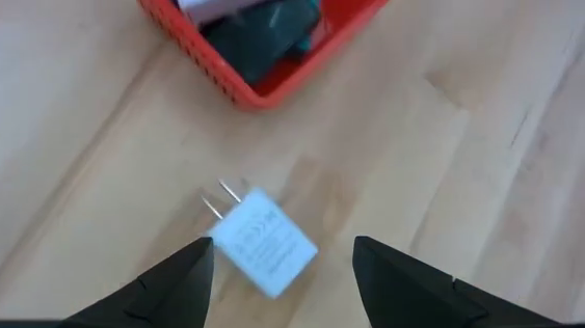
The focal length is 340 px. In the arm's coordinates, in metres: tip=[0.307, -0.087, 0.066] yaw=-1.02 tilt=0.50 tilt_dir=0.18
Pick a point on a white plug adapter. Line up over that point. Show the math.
White plug adapter: pixel (263, 241)
Where the gripper would land: (252, 241)
Error right in the image: about 0.006 m
Error up in the image: about 0.001 m
Image right, in the arm's axes = (cos(yaw), sin(yaw)) = (cos(-1.02), sin(-1.02)) = (0.523, -0.852)
Image up, in the arm's axes = (-sin(yaw), cos(yaw)) = (0.852, 0.523)
Move = error right * image right + error up * image up = 0.006 * (0.523, -0.852) + 0.001 * (0.852, 0.523) = (0.004, -0.005) m
New position = tip + move = (0.307, -0.087) + (0.004, -0.005) = (0.311, -0.092) m
Distance to move = sqrt(0.004^2 + (-0.005)^2) = 0.006 m
Lined up before moving (within 0.02 m)? 0.006 < 0.02, so yes
